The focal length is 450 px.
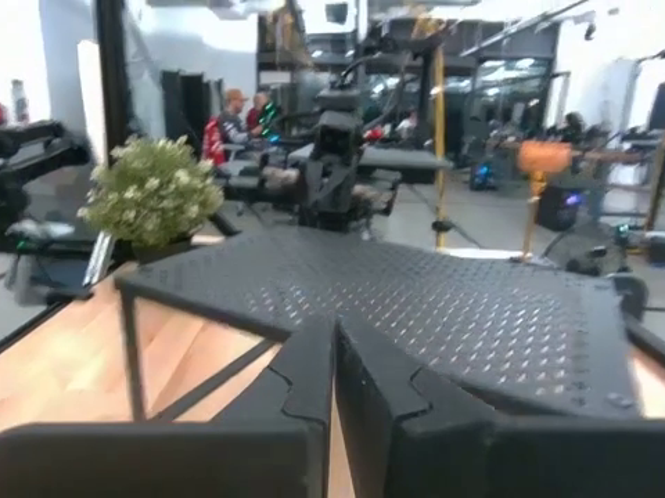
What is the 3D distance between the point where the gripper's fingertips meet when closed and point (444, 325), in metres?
0.181

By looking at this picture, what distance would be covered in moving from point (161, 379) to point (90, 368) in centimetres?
7.9

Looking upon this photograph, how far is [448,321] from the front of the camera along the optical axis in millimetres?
284

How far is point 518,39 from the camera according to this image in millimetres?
5152

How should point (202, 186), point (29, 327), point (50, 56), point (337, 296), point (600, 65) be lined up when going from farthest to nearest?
point (600, 65) → point (50, 56) → point (202, 186) → point (29, 327) → point (337, 296)

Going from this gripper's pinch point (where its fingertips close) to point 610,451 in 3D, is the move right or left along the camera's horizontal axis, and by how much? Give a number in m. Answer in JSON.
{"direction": "right", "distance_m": 0.021}

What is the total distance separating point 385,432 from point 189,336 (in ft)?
1.606

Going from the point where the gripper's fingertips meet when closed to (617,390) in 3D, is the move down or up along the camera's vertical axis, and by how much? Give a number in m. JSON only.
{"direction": "down", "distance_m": 0.047}

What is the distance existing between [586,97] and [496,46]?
1.161 m

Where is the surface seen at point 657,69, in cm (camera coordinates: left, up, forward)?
(-299.1, 166.3, 443.3)

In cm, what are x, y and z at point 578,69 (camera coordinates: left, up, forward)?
(-252.5, 185.6, 487.3)

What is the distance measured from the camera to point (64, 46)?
4023 millimetres

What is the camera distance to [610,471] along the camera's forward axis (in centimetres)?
3.7

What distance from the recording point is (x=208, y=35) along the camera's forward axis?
16.898ft

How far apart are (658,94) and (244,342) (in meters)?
4.700

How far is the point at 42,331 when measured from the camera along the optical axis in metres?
0.504

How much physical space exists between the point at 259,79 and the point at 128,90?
4753 millimetres

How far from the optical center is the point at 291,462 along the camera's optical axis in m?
0.034

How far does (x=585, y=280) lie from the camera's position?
1.231ft

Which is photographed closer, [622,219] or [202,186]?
[202,186]

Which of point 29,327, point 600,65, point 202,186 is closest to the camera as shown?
point 29,327

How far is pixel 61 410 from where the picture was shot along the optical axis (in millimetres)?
376

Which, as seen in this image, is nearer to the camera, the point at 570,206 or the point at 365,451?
the point at 365,451

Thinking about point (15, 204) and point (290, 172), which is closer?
point (290, 172)

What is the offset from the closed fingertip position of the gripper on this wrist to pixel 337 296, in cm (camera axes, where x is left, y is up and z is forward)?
(-0.2, -1.4, 20.2)

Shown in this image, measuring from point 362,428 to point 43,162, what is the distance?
98.4cm

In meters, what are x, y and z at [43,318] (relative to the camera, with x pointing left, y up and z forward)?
(0.367, -0.089, 0.535)
